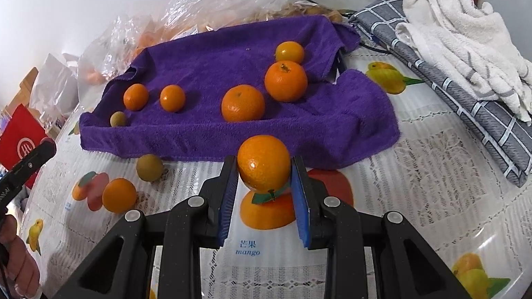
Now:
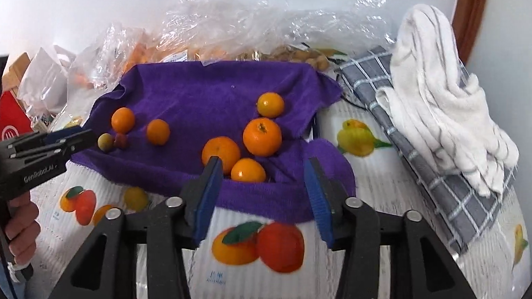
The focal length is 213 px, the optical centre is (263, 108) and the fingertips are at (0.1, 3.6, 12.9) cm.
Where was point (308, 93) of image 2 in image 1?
[326, 38]
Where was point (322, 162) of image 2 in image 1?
[356, 93]
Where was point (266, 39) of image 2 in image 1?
out of view
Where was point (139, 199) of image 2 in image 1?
[152, 167]
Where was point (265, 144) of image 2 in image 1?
[290, 84]
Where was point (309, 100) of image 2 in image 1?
[330, 42]
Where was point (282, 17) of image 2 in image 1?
out of view
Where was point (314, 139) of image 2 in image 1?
[341, 74]
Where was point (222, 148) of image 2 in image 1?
[244, 93]
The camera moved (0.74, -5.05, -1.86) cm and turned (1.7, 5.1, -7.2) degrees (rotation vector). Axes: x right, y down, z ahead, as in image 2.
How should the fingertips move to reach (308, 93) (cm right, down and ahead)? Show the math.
In image 1: (326, 38)
Lens distortion: too large to triangulate
Estimated depth: about 27.0 cm
Right of the camera = (x - centre x) * depth / focal length = (308 - 263) * 27.0 / 213 = 5.7 cm
Down from the camera = (y - centre y) * depth / focal length = (93 - 108) * 27.0 / 213 = -1.9 cm
From the fingertips = (right, down, depth) - fingertips = (5.7, -1.9, 27.0) - (0.1, 3.6, 12.9) = (5.6, -5.5, 14.1) cm
Between the fingers? no
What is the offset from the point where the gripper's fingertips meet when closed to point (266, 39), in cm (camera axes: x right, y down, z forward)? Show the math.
In image 1: out of view, so can't triangulate
Estimated depth: about 32.2 cm
Right of the camera: about 0.5 cm
Down from the camera: about -10.7 cm
From the fingertips = (right, down, depth) - fingertips = (0.5, -10.7, 32.2) - (0.1, 3.6, 12.9) = (0.4, -14.3, 19.3) cm
Between the fingers? no
